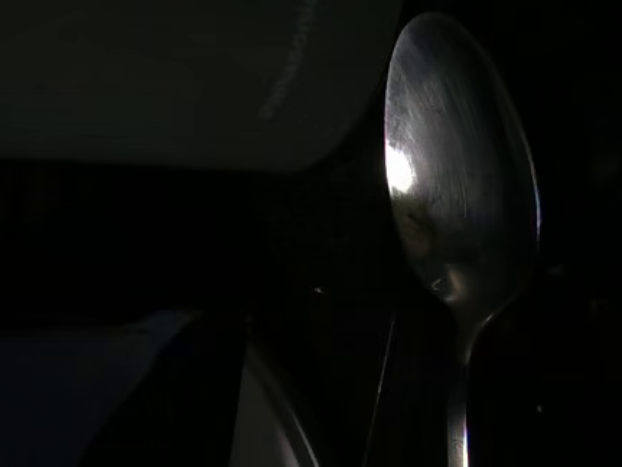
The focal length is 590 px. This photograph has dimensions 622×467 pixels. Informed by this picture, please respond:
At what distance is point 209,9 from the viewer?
12.0 cm

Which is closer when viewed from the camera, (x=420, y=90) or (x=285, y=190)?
(x=420, y=90)

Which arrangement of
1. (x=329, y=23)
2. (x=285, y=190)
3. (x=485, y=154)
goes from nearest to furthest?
(x=485, y=154), (x=329, y=23), (x=285, y=190)

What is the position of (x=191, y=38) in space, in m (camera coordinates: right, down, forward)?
(-0.024, -0.040, 0.122)

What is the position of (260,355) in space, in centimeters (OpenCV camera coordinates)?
(-1.6, 4.0, 19.2)

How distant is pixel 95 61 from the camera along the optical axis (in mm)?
119

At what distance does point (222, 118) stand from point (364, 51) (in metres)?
0.038

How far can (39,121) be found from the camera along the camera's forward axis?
12.9 cm

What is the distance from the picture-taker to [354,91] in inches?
5.84

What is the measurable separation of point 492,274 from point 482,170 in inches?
0.74

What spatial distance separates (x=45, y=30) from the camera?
111 mm

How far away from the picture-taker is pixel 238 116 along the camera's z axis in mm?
145

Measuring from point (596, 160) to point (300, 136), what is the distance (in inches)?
3.19

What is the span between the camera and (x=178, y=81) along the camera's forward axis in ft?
0.423

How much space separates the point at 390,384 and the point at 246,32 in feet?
0.303

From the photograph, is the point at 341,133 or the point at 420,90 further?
the point at 341,133

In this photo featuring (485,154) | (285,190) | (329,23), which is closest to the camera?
(485,154)

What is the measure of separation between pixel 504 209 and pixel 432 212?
18 mm

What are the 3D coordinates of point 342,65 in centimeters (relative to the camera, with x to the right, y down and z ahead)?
(0.8, -4.1, 14.2)

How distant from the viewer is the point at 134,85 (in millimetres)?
127

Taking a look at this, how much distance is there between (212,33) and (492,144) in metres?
0.062

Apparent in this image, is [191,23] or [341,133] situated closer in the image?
[191,23]

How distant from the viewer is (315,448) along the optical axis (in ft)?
0.552
